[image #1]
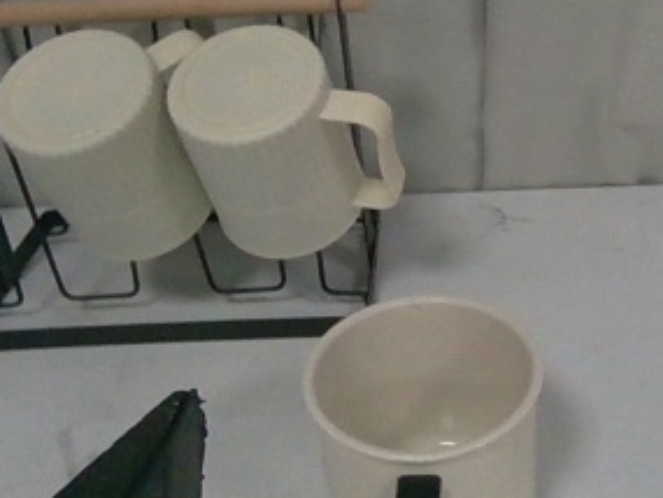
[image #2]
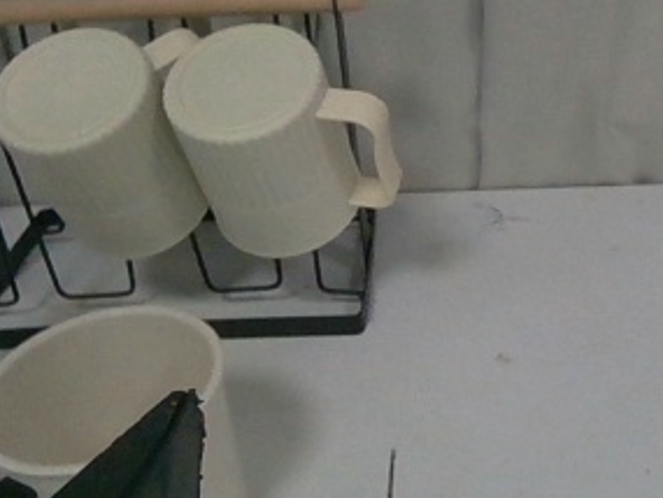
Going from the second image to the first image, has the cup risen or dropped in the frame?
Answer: dropped
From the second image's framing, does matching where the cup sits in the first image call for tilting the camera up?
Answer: yes
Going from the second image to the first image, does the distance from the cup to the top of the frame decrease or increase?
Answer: increase
